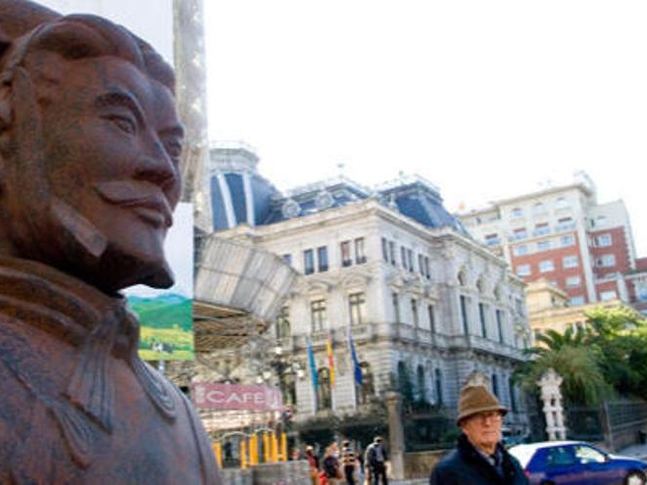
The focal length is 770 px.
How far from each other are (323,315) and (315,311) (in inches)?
19.5

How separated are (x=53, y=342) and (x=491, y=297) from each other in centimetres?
4824

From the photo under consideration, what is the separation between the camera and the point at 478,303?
47.0m

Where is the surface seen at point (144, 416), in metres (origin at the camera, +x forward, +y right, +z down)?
(1.77, -0.41, 0.40)

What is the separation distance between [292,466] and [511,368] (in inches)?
1537

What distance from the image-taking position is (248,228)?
132 ft

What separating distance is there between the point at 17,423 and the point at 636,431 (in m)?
38.7

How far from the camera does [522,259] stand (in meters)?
71.9

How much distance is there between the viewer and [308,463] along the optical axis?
47.1 ft

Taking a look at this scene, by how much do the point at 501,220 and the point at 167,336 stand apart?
64647 millimetres

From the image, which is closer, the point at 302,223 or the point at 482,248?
the point at 302,223

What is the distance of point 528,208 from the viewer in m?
73.6

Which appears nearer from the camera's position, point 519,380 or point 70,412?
point 70,412

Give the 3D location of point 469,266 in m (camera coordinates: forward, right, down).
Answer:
(46.32, 8.60, 1.39)

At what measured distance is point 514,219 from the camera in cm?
7441

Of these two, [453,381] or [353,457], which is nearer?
[353,457]

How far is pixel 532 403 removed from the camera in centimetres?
3497

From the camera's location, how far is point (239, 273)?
1654cm

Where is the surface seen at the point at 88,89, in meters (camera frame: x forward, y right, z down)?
(1.89, -0.58, -0.38)

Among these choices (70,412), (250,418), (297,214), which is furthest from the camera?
(297,214)

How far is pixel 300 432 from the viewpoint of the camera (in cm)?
3581

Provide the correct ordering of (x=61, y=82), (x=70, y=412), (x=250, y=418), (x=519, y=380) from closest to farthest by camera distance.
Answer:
(x=70, y=412)
(x=61, y=82)
(x=250, y=418)
(x=519, y=380)

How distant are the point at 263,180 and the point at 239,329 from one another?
84.2 feet
